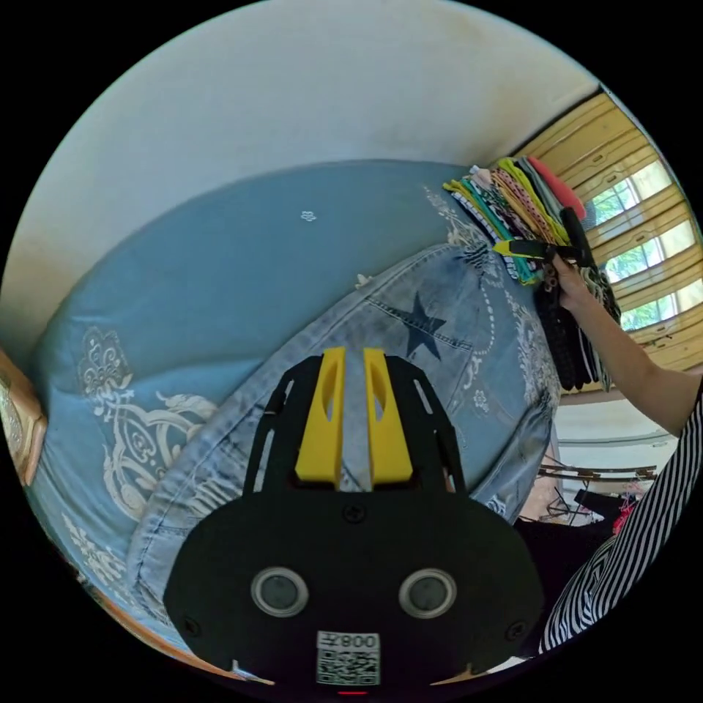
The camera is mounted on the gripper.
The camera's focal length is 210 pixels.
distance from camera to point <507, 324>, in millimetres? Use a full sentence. From where the picture was taken, point <507, 324> is about 424 mm away.
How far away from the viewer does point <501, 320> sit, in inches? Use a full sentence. Point <501, 320> sits 16.3 in from the camera.
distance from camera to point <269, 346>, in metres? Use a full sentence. The z-distance from the camera to point <269, 346> is 0.225 m.
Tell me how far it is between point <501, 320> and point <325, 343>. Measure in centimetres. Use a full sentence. The Euclidean distance from point <501, 320> to point <325, 343> measures 42.6 cm.
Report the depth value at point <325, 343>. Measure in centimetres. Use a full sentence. Point <325, 343> is at a depth of 24.6 cm.
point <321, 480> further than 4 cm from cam yes
